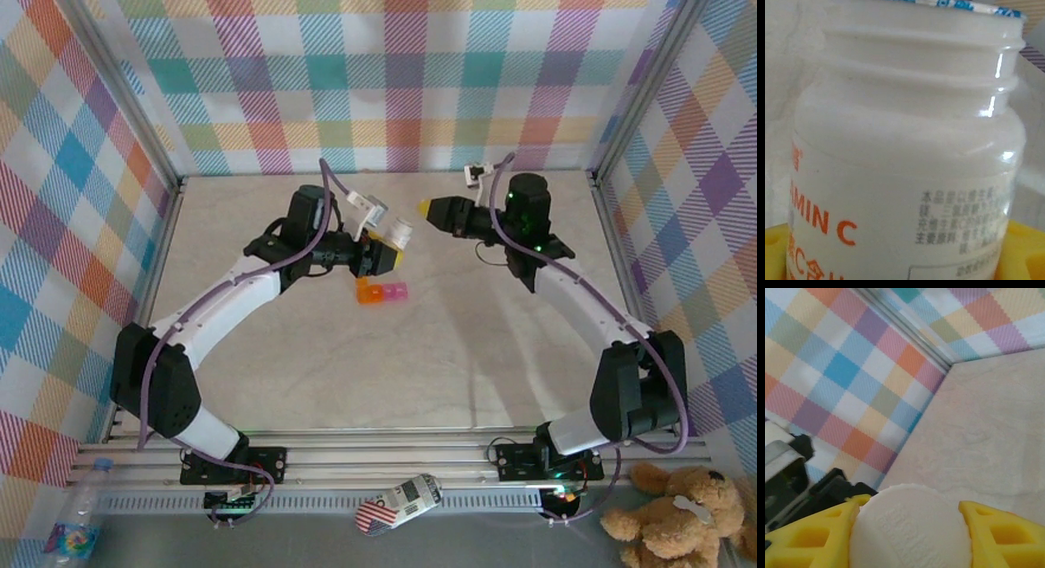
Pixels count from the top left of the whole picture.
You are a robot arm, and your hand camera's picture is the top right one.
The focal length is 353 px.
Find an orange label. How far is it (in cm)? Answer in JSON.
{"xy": [905, 185], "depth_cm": 5.6}
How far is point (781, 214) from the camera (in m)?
0.32
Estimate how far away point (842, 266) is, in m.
0.06
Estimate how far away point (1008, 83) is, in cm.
6.2
